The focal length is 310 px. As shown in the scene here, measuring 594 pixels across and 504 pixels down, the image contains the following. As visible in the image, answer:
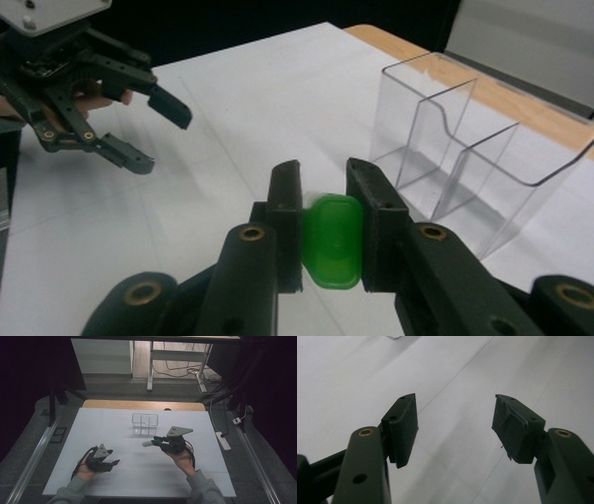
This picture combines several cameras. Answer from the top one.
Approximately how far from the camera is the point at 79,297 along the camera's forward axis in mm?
218

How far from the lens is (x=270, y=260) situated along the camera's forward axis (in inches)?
2.43

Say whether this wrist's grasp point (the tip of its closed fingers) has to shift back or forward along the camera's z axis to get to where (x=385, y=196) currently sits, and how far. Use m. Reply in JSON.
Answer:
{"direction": "back", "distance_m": 0.031}

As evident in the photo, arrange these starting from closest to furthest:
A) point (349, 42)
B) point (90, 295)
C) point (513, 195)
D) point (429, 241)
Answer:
point (429, 241) → point (513, 195) → point (90, 295) → point (349, 42)

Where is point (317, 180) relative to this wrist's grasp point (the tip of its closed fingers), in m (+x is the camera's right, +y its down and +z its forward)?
(0.011, 0.005, 0.179)

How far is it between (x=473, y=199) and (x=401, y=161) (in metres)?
0.065

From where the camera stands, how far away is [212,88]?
0.419 metres

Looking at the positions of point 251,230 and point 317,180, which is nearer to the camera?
point 251,230

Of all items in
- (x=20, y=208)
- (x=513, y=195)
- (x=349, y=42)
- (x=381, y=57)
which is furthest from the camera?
(x=349, y=42)

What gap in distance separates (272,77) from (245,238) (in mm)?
393

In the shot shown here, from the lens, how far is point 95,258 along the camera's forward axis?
9.46 inches

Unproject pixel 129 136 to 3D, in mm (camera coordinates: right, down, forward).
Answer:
(-192, -36, 350)

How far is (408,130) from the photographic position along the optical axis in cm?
23.0

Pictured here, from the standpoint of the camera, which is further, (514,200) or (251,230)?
(514,200)

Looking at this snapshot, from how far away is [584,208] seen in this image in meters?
0.254

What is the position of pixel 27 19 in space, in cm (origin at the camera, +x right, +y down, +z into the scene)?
(-16.8, -9.3, 19.0)

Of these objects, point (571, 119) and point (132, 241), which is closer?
point (571, 119)

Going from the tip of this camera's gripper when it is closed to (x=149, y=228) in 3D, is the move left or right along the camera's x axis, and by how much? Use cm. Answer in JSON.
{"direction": "left", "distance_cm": 13.5}

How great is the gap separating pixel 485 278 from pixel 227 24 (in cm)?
89.3

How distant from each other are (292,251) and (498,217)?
0.567 ft

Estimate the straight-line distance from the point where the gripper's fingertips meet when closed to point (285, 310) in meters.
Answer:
0.131

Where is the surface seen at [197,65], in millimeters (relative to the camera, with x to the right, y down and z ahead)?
(-154, -158, 468)

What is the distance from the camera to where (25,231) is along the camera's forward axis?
0.260 meters

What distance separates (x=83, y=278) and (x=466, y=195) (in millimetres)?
285

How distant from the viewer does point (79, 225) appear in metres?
0.263

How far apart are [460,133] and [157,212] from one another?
0.902 ft

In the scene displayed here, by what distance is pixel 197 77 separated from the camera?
44.0 cm
